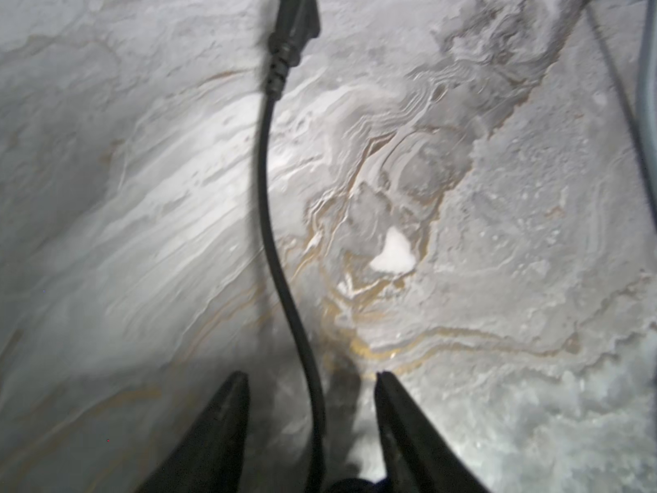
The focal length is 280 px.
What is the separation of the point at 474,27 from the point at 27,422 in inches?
10.54

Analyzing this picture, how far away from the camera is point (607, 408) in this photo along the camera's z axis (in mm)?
129

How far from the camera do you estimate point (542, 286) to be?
5.35 inches

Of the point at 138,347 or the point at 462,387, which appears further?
the point at 462,387

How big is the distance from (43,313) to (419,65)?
0.197m

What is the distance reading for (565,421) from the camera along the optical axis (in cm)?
12.3

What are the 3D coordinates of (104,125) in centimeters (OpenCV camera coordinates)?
(-9.3, -4.7, 10.7)

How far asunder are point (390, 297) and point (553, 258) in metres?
0.087

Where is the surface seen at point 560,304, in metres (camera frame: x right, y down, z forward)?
(0.107, 0.025, 0.136)

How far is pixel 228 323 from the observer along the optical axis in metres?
0.102

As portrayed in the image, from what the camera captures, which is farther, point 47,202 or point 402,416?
point 47,202

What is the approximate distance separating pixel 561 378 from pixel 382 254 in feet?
0.300

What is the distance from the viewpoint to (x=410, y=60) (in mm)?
151

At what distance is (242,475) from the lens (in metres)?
0.093

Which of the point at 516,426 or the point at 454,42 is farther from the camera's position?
the point at 454,42

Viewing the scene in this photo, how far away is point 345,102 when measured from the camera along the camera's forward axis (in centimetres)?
13.6

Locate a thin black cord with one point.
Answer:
[263, 179]

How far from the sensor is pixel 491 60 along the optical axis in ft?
0.541
